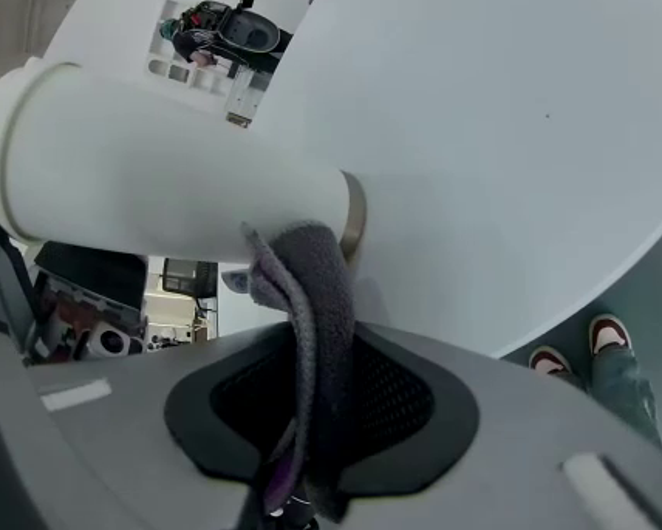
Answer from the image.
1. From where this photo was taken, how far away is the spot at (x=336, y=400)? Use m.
0.092m
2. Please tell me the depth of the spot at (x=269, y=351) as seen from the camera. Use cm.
8.3cm
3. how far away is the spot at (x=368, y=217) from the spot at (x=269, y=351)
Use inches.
3.3in
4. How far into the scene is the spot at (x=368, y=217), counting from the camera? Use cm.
12.7cm
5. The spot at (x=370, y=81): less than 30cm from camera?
Yes
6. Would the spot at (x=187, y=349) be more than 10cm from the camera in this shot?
No
